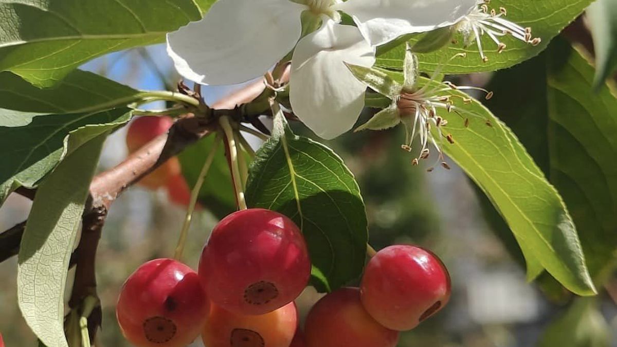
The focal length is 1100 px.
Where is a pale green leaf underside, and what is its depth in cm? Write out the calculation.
Position in the image: (518, 193)
Endpoints: (425, 78), (590, 293)
Size in pixels = √((590 - 425)² + (293 - 78)²) = 271 px
True size ≈ 4.1 cm
Distance = focal length × true size / size in pixels = 1100 × 4.1 / 271 = 16.6 cm
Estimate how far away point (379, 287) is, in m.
0.16
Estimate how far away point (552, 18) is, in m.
0.17
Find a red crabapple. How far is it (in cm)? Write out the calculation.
Position in the image: (254, 261)
Endpoints: (204, 288), (302, 238)
Size in pixels = √((302 - 204)² + (288 - 238)²) = 110 px
True size ≈ 1.4 cm
Distance = focal length × true size / size in pixels = 1100 × 1.4 / 110 = 14.0 cm
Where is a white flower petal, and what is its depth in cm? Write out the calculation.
Position in the image: (329, 78)
Endpoints: (321, 137), (337, 24)
Size in pixels = √((337 - 321)² + (137 - 24)²) = 114 px
True size ≈ 1.5 cm
Distance = focal length × true size / size in pixels = 1100 × 1.5 / 114 = 14.5 cm
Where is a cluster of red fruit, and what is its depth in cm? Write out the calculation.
Position in the image: (271, 288)
Endpoints: (121, 295), (449, 290)
Size in pixels = √((449 - 121)² + (295 - 290)²) = 328 px
True size ≈ 4.6 cm
Distance = focal length × true size / size in pixels = 1100 × 4.6 / 328 = 15.4 cm
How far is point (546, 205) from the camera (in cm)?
16.8
